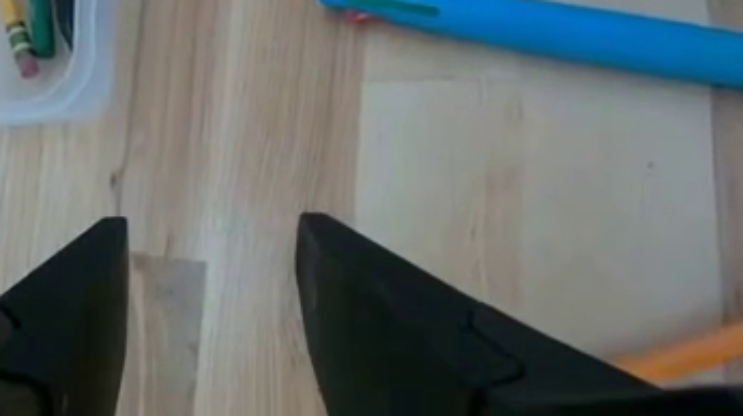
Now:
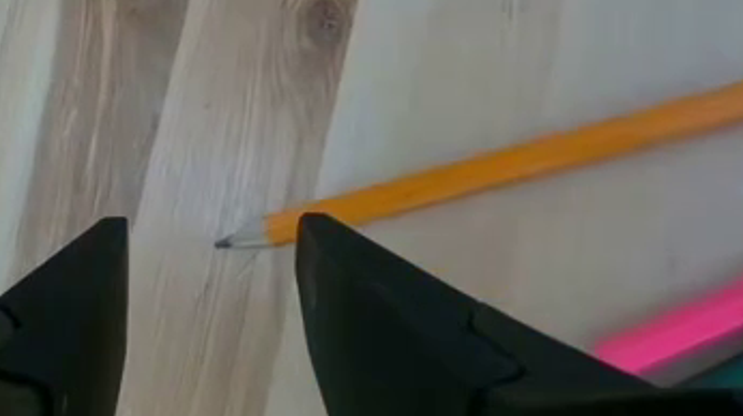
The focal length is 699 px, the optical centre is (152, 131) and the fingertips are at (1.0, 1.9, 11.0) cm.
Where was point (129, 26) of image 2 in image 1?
[157, 301]
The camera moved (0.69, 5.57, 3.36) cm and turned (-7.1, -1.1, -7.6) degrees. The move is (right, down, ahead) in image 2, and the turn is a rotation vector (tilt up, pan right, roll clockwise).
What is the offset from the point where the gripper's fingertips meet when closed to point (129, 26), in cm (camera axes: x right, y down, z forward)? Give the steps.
Match in image 1: (157, 301)
Lens distortion: small
Without the rotation = (157, 301) rotated by (7.1, 1.1, 7.6) degrees = (154, 212)
Disparity in y = 212 - 26 = 186 px
Pixels from centre = 212 - 131 = 81 px
Depth = (focal length * move down - pixels from centre * move ahead) / disparity = (699 * 5.57 - 81 * 3.36) / 186 = (3893.43 - 272.16) / 186 = 3621.27 / 186 = 19.5 cm
Right of the camera = (x - centre x) * depth / focal length = (129 - 152) * 19.5 / 699 = -0.6 cm
Down from the camera = (y - centre y) * depth / focal length = (26 - 131) * 19.5 / 699 = -2.9 cm
Offset = (right, down, depth) - fingertips = (-0.6, -2.9, 19.5) - (1.0, 1.9, 11.0) = (-1.6, -4.8, 8.5) cm
Between the fingers? no
